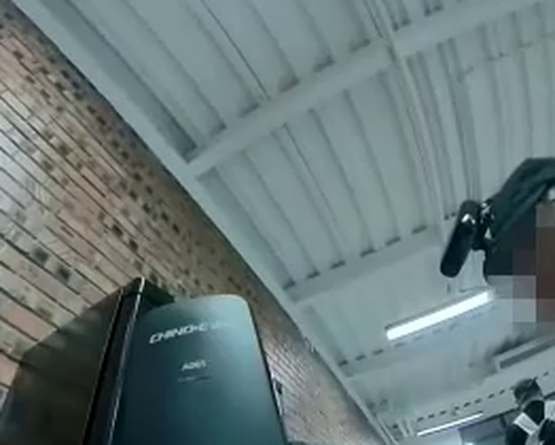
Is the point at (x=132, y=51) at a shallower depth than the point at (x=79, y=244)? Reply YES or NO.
NO.

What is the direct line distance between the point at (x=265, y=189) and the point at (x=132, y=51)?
1.23 metres.

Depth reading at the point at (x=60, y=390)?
0.31 metres.

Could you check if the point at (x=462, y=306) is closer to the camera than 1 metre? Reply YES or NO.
NO.

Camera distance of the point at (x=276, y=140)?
2.12 metres.

